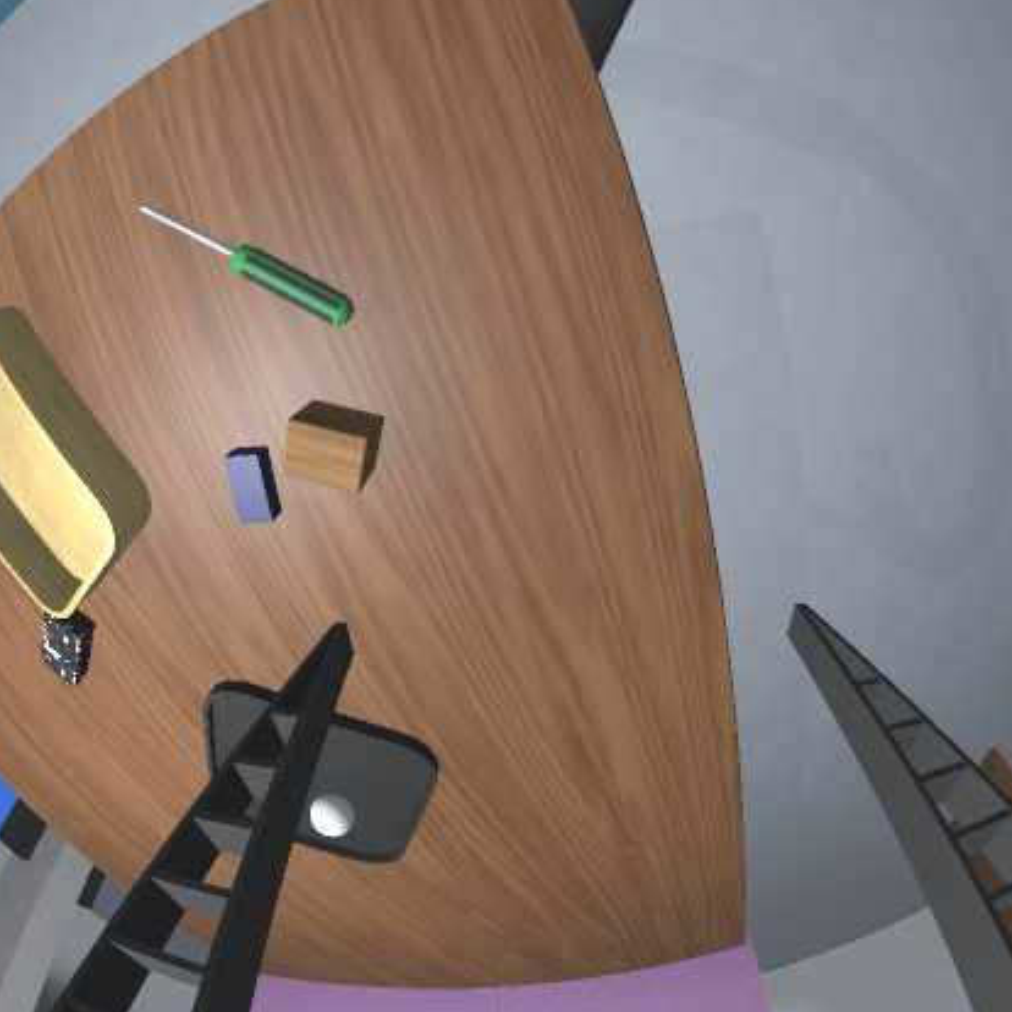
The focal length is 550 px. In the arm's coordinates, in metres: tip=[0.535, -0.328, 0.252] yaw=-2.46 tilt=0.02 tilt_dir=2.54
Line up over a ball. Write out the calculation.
Ball: pixel (331, 815)
Going straight down, the gripper lands at: (544, 414)
Offset right in the image ≈ -0.188 m
Offset up in the image ≈ -0.322 m
Image right, in the arm's axes = (cos(yaw), sin(yaw)) = (cos(-2.46), sin(-2.46)) = (-0.777, -0.630)
Image up, in the arm's axes = (-sin(yaw), cos(yaw)) = (0.630, -0.777)
Move = offset right × image right + offset up × image up = -0.188 × (-0.777, -0.630) + (-0.322) × (0.630, -0.777) = (-0.057, 0.369) m
New position = tip + move = (0.535, -0.328) + (-0.057, 0.369) = (0.478, 0.041) m
Distance to move = √((-0.057)² + 0.369²) = 0.373 m
Lined up already (within 0.02 m)? 0.373 ≥ 0.02, so no
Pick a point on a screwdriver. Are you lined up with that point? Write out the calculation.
Screwdriver: pixel (275, 275)
Going straight down, the gripper lands at: (544, 414)
Offset right in the image ≈ -0.130 m
Offset up in the image ≈ 0.085 m
Image right, in the arm's axes = (cos(yaw), sin(yaw)) = (cos(-2.46), sin(-2.46)) = (-0.777, -0.630)
Image up, in the arm's axes = (-sin(yaw), cos(yaw)) = (0.630, -0.777)
Move = offset right × image right + offset up × image up = -0.130 × (-0.777, -0.630) + 0.085 × (0.630, -0.777) = (0.155, 0.016) m
New position = tip + move = (0.535, -0.328) + (0.155, 0.016) = (0.690, -0.312) m
Distance to move = √(0.155² + 0.016²) = 0.156 m
Lined up (within 0.02 m)? 0.156 ≥ 0.02, so no
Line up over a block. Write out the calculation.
Block: pixel (333, 446)
Going straight down, the gripper lands at: (544, 414)
Offset right in the image ≈ -0.102 m
Offset up in the image ≈ 0.000 m
Image right, in the arm's axes = (cos(yaw), sin(yaw)) = (cos(-2.46), sin(-2.46)) = (-0.777, -0.630)
Image up, in the arm's axes = (-sin(yaw), cos(yaw)) = (0.630, -0.777)
Move = offset right × image right + offset up × image up = -0.102 × (-0.777, -0.630) + 0.000 × (0.630, -0.777) = (0.079, 0.064) m
New position = tip + move = (0.535, -0.328) + (0.079, 0.064) = (0.614, -0.264) m
Distance to move = √(0.079² + 0.064²) = 0.102 m
Lined up already (within 0.02 m)? 0.102 ≥ 0.02, so no
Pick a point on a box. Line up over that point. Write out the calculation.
Box: pixel (67, 646)
Going straight down, the gripper lands at: (544, 414)
Offset right in the image ≈ -0.394 m
Offset up in the image ≈ -0.154 m
Image right, in the arm's axes = (cos(yaw), sin(yaw)) = (cos(-2.46), sin(-2.46)) = (-0.777, -0.630)
Image up, in the arm's axes = (-sin(yaw), cos(yaw)) = (0.630, -0.777)
Move = offset right × image right + offset up × image up = -0.394 × (-0.777, -0.630) + (-0.154) × (0.630, -0.777) = (0.209, 0.368) m
New position = tip + move = (0.535, -0.328) + (0.209, 0.368) = (0.744, 0.040) m
Distance to move = √(0.209² + 0.368²) = 0.423 m
Lined up already (within 0.02 m)? 0.423 ≥ 0.02, so no
